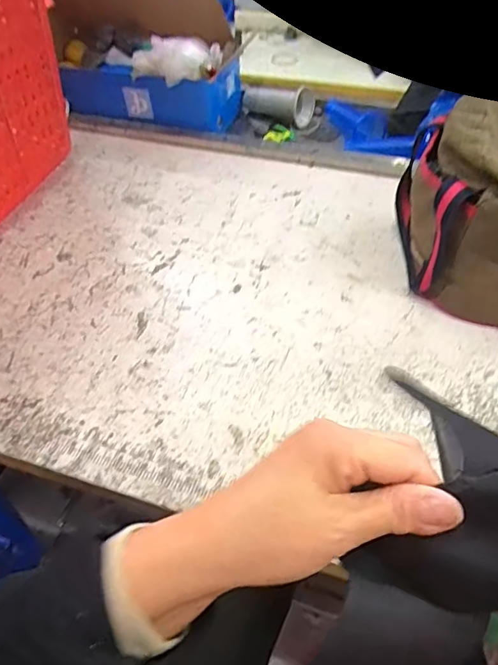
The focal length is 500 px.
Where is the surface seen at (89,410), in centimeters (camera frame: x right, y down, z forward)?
(-15.8, 7.8, 49.7)

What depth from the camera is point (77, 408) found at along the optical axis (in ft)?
1.642

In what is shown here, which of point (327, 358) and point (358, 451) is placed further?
point (327, 358)

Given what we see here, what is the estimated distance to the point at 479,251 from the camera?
479 millimetres

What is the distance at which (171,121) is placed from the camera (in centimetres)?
81.1

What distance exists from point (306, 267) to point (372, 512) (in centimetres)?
41.8

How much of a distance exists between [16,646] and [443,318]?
0.476 meters

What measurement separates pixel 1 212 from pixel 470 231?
23.87 inches

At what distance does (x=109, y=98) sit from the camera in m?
0.839

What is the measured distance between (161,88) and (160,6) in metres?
0.120

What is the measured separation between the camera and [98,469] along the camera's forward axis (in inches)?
17.91

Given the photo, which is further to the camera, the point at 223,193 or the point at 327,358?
the point at 223,193

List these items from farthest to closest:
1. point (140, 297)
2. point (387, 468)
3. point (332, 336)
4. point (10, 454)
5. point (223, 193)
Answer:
point (223, 193), point (140, 297), point (332, 336), point (10, 454), point (387, 468)

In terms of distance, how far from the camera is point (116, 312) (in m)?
0.582

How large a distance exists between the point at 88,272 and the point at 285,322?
0.261 m

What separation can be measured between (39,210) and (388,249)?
0.488 m

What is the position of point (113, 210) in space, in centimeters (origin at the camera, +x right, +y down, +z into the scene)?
(-19.1, -17.1, 70.8)

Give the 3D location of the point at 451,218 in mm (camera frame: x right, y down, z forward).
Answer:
(197, -110, 476)

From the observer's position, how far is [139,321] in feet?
1.873

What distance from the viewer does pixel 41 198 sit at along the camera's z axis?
0.736 meters

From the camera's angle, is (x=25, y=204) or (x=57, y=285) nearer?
(x=57, y=285)

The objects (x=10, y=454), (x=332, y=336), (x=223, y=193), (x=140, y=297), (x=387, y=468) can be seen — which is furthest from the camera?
(x=223, y=193)

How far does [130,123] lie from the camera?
0.833 m
